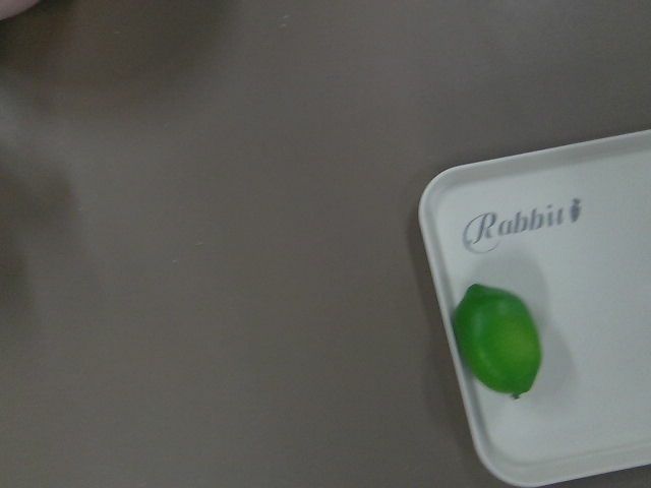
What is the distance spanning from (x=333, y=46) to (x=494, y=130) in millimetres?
134

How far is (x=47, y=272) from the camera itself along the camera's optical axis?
0.337 meters

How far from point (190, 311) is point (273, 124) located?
0.482 ft

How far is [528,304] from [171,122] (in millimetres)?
287

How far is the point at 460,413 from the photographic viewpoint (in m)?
0.325

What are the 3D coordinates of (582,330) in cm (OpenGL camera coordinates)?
(17.8, -5.9, -32.8)

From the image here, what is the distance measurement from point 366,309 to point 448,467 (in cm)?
12.0

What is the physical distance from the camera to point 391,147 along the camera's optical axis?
343 millimetres

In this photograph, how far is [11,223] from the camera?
34.1cm

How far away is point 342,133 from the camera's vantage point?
1.130 feet

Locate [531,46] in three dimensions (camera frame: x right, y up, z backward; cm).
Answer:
(15.2, 14.8, -34.9)

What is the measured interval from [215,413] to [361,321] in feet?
0.392

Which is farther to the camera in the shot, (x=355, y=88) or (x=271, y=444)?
(x=355, y=88)

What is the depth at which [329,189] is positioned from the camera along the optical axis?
34.1 centimetres

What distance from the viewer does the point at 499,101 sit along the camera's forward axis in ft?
1.133

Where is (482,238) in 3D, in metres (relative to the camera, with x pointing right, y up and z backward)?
(0.111, 0.006, -0.335)

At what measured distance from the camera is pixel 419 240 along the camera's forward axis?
1.104ft

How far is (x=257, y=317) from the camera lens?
1.092 ft

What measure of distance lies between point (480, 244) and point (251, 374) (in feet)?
0.606
